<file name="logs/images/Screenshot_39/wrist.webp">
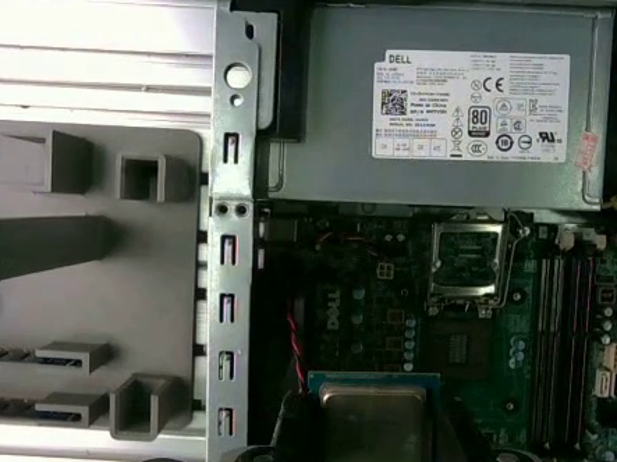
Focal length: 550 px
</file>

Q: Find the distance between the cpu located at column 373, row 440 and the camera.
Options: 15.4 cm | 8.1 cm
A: 15.4 cm
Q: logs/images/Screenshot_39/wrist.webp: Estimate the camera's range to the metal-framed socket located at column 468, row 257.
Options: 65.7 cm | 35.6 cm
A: 35.6 cm
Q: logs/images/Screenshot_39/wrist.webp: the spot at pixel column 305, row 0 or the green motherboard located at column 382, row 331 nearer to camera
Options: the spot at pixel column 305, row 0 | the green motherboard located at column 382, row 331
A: the spot at pixel column 305, row 0
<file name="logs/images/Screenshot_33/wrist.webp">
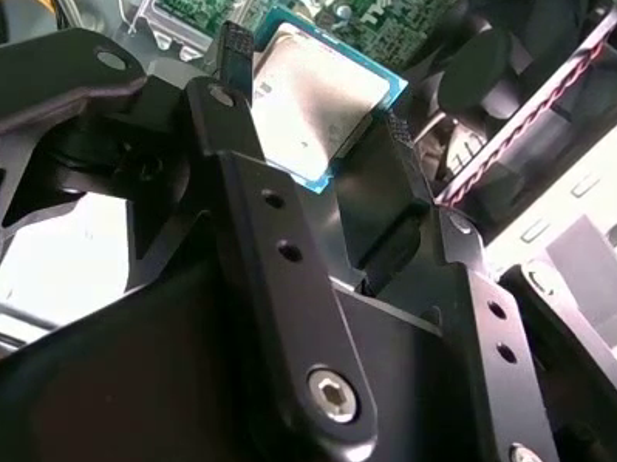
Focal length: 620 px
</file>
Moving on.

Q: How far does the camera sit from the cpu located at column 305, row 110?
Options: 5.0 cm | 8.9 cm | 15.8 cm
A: 15.8 cm
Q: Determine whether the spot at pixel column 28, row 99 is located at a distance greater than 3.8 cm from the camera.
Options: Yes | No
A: Yes
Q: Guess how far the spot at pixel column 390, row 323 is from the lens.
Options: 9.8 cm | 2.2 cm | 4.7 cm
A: 9.8 cm
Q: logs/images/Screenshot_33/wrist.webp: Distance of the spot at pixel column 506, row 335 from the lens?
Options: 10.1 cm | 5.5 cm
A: 10.1 cm
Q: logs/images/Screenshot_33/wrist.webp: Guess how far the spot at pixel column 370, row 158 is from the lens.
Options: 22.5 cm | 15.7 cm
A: 15.7 cm
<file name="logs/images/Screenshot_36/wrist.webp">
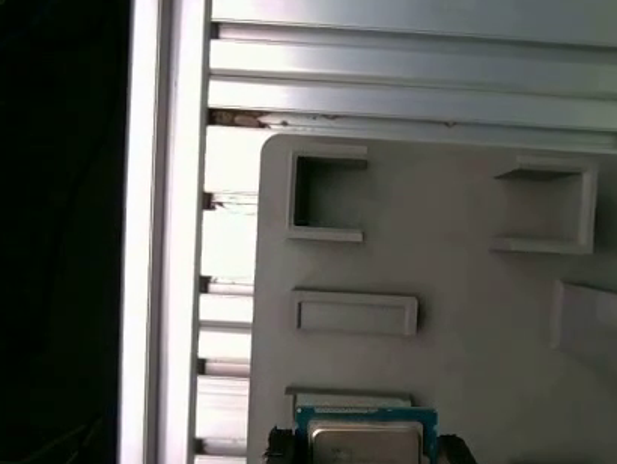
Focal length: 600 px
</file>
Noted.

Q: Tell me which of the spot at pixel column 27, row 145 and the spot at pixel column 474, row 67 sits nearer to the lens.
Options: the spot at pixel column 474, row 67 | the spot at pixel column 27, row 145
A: the spot at pixel column 474, row 67
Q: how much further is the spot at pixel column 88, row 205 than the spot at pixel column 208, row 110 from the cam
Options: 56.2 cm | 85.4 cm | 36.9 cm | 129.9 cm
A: 85.4 cm
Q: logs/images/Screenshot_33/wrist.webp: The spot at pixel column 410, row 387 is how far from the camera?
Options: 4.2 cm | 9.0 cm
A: 9.0 cm
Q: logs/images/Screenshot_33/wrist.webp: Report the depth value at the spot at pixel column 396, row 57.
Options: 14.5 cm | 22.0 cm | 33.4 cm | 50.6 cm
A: 33.4 cm
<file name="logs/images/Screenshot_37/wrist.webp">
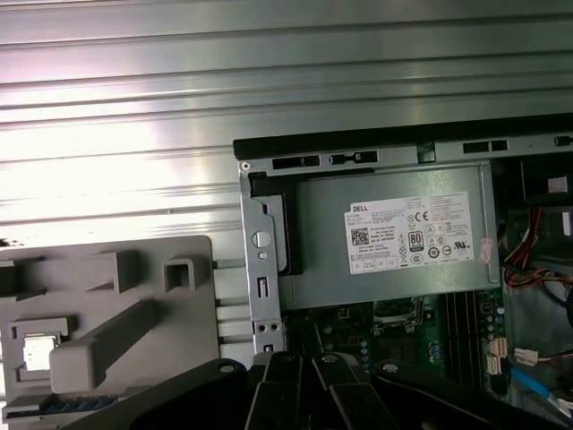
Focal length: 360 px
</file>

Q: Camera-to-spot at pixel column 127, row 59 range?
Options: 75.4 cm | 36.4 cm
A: 36.4 cm
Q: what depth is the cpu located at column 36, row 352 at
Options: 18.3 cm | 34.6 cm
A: 34.6 cm
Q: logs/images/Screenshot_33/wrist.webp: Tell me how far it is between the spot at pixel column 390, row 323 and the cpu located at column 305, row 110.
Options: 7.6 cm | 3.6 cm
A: 7.6 cm
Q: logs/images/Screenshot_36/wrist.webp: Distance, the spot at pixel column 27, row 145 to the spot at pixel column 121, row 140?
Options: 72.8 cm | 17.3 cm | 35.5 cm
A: 17.3 cm
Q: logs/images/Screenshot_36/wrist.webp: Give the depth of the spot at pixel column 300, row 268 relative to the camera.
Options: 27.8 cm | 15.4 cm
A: 27.8 cm
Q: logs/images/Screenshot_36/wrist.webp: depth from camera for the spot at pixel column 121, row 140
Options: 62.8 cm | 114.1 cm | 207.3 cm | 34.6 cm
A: 114.1 cm
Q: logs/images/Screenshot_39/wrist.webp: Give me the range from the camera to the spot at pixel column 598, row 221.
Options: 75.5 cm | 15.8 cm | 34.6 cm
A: 34.6 cm
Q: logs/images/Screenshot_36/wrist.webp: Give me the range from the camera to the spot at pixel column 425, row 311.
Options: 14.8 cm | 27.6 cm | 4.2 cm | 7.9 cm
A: 27.6 cm
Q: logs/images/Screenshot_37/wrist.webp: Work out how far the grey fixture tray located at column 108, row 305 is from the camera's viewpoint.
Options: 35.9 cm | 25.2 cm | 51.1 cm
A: 35.9 cm
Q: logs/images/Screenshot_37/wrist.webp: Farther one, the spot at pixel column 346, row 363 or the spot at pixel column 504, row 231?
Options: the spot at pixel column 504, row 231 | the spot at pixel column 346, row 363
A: the spot at pixel column 504, row 231
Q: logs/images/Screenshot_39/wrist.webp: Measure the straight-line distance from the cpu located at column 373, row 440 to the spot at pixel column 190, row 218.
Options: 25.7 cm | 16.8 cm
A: 25.7 cm
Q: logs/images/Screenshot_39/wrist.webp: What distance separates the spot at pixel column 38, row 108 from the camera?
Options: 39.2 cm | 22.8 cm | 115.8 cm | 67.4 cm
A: 39.2 cm
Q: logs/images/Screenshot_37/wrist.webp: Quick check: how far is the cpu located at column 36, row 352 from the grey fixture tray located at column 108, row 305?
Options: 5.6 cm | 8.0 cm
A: 8.0 cm
